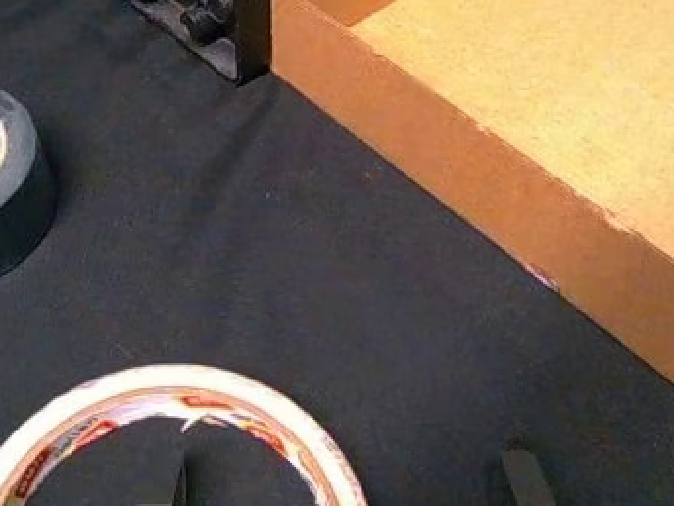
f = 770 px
| depth at the point at (202, 310) | 210 millimetres. |
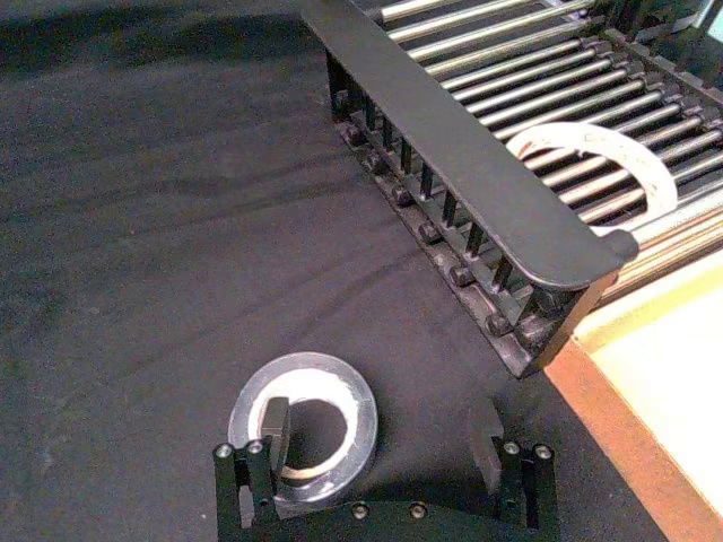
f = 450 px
| depth at the point at (491, 306) | 220 millimetres. |
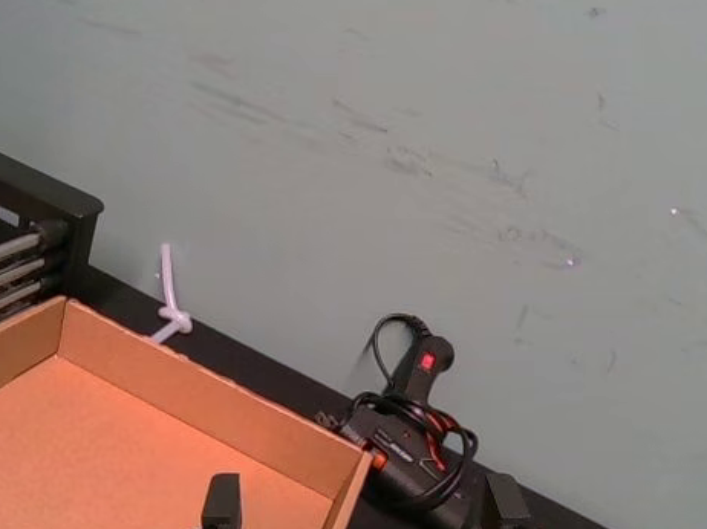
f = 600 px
| depth at the point at (596, 126) | 351 millimetres. |
